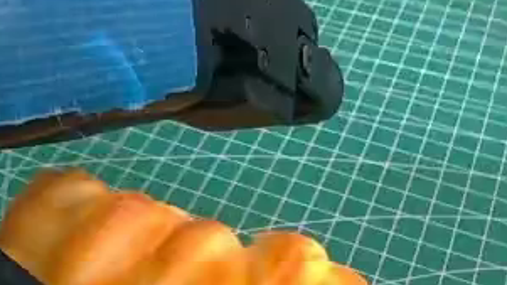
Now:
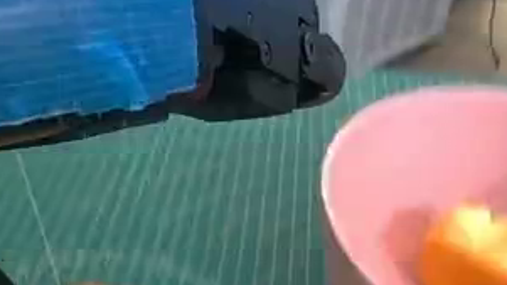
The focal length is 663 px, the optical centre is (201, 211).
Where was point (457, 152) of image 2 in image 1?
out of view
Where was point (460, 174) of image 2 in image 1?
out of view
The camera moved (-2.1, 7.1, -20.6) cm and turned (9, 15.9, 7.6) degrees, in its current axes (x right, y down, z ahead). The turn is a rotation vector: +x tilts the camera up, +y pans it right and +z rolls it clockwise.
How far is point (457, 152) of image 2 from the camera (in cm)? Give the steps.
Same point in image 1: out of view, so can't triangulate
Depth by eye ≈ 34.7 cm
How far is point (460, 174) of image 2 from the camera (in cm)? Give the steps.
Same point in image 1: out of view, so can't triangulate
Depth by eye ≈ 35.2 cm
